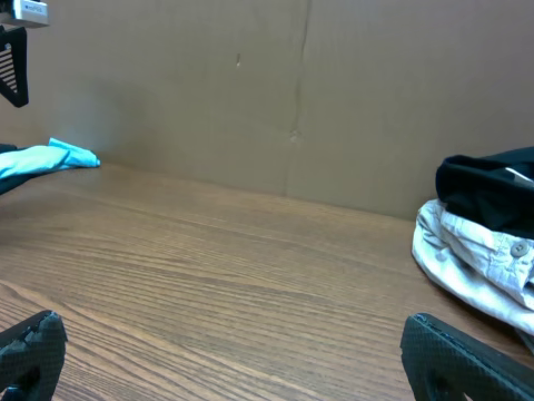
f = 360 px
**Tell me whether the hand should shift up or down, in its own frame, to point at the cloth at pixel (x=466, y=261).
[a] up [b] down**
[b] down

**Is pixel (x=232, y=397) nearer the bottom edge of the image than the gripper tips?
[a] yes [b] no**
[a] yes

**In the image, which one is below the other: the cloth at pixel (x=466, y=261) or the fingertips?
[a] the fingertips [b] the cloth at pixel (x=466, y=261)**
[a] the fingertips

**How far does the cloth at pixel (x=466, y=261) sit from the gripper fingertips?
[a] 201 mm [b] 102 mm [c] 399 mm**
[c] 399 mm

